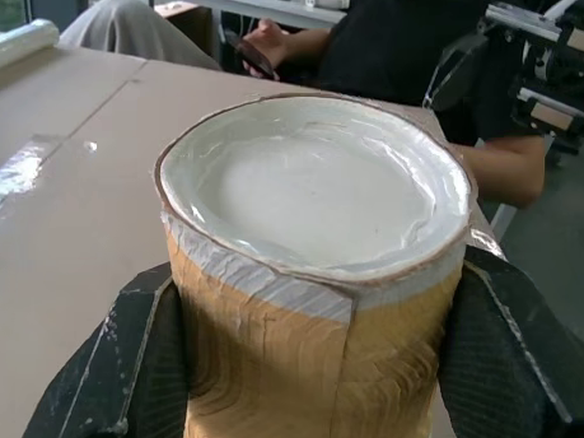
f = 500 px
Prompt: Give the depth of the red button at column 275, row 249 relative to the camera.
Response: not in frame

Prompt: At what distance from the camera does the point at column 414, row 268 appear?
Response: about 2.8 inches

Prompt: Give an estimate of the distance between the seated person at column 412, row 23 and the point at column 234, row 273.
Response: about 36.3 inches

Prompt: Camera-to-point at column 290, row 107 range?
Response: about 4.3 inches

